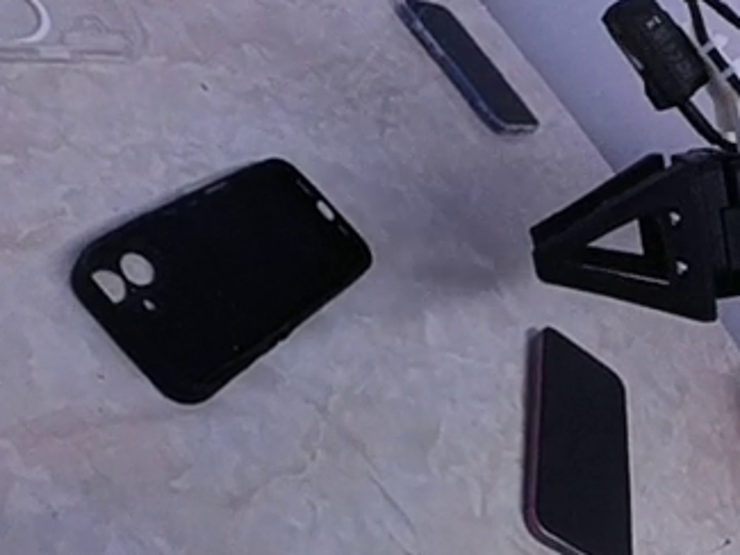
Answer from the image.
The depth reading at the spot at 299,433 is 317 mm.
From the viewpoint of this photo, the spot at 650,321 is 588 mm away.
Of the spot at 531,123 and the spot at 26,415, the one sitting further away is the spot at 531,123.
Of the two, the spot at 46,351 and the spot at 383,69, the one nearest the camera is the spot at 46,351.
